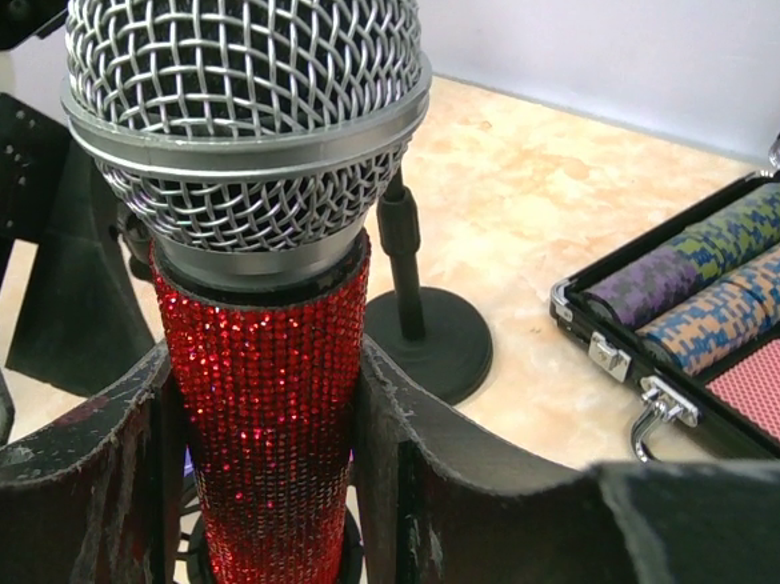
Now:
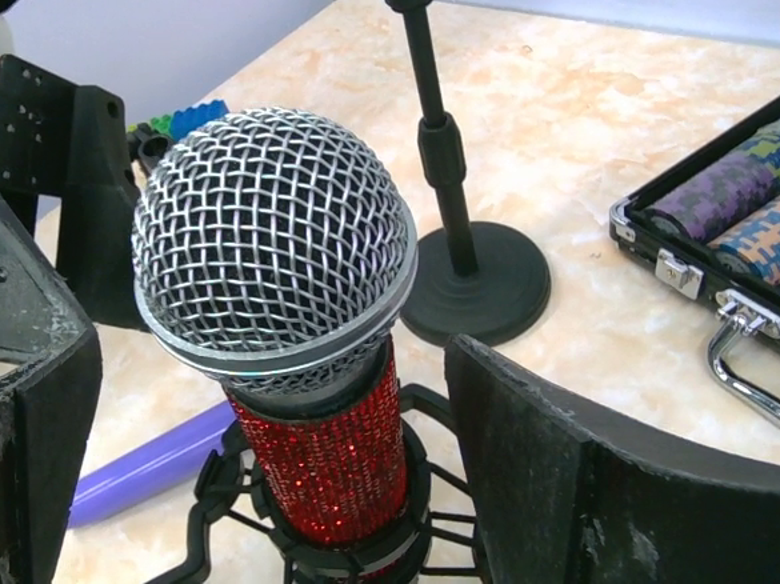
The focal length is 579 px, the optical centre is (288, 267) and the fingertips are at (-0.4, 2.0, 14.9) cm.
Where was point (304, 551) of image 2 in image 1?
out of view
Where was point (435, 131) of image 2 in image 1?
[393, 204]
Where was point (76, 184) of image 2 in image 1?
[55, 234]
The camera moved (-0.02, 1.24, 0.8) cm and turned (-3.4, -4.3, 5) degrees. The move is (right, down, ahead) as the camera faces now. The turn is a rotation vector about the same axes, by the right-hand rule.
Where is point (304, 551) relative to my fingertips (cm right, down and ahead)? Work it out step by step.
In image 1: out of view, so can't triangulate
Depth by eye ≈ 15.2 cm
Right of the camera = (x - centre x) × depth / focal length = (304 - 288) × 15.2 / 579 = 0.4 cm
Down from the camera = (y - centre y) × depth / focal length = (551 - 267) × 15.2 / 579 = 7.5 cm
Offset = (right, down, depth) - fingertips = (0.4, 7.5, 15.2) - (-0.4, 2.0, 14.9) = (0.8, 5.5, 0.3) cm
Between the fingers? no
